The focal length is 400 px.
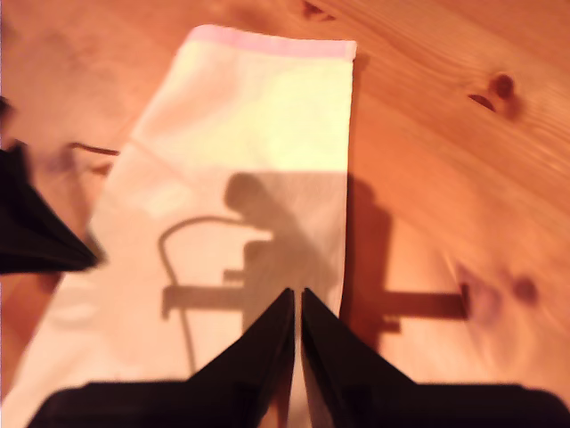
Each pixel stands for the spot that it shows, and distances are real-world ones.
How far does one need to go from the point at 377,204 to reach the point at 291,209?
57mm

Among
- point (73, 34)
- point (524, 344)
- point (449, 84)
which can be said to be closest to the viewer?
point (524, 344)

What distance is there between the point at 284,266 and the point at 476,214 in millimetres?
127

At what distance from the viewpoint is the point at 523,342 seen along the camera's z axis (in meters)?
0.236

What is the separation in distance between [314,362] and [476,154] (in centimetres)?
21.4

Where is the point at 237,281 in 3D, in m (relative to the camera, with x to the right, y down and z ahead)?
(-0.036, 0.046, 0.273)

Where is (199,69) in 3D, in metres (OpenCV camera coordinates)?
(-0.069, -0.111, 0.311)

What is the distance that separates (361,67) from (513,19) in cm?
10.6

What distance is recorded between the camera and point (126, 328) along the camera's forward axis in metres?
0.280

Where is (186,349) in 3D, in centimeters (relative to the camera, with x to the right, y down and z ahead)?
(-6.9, 9.0, 27.0)

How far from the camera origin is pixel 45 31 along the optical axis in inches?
13.62

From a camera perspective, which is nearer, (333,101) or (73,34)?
(333,101)

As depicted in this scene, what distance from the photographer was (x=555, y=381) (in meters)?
0.229

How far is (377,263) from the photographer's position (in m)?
0.260

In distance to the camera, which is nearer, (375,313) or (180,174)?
(375,313)

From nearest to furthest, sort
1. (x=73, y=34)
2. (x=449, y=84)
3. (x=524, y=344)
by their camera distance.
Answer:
1. (x=524, y=344)
2. (x=449, y=84)
3. (x=73, y=34)

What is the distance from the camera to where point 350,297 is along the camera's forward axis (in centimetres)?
25.8

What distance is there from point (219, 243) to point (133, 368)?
10.1 cm

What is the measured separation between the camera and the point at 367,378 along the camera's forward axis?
79mm

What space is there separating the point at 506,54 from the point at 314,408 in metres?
0.269

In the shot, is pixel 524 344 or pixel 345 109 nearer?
pixel 524 344

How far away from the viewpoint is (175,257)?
0.285m

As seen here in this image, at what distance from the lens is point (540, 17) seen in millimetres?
273
